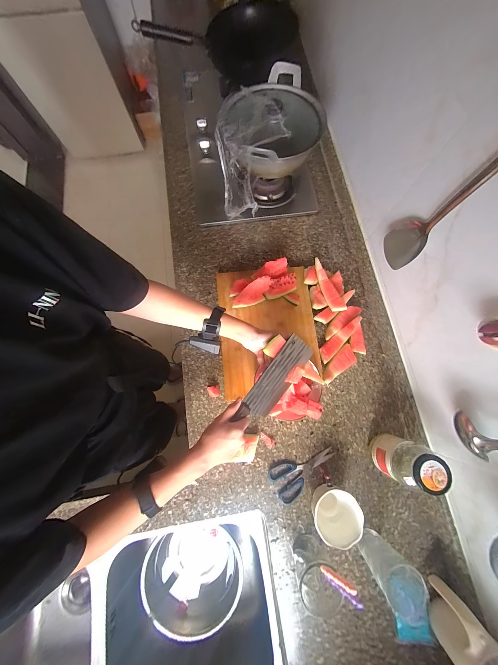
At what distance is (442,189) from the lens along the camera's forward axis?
42.2 cm

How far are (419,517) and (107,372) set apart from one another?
0.797 m

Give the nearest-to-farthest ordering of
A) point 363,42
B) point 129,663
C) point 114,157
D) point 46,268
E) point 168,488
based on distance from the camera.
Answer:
point 46,268
point 168,488
point 129,663
point 363,42
point 114,157

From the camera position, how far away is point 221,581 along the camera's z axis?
0.664m

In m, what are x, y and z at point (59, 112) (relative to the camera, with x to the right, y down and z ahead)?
(-1.237, -1.433, 1.438)

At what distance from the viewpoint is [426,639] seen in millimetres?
483

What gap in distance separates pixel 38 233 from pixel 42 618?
107.8cm

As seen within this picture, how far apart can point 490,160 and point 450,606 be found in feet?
2.808

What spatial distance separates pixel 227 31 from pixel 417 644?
1.799 metres

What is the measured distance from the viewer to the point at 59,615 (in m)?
0.646

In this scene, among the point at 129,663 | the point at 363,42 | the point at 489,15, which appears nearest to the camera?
the point at 489,15

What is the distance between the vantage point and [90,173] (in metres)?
1.631

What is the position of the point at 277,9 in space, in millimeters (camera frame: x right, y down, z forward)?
(96, -1068, 729)

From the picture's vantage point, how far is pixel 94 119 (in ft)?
4.928

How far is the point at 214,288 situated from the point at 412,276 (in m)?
0.522

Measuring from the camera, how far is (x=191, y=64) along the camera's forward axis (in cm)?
88.9

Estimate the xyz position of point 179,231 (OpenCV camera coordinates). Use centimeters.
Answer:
(-22.8, -32.9, 72.1)

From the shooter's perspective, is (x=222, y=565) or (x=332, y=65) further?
(x=332, y=65)

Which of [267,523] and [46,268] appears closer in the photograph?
[46,268]

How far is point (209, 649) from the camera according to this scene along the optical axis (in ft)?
2.054

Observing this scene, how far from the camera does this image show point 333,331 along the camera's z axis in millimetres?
637

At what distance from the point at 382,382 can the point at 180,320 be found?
57.7 centimetres

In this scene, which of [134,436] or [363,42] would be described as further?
[363,42]
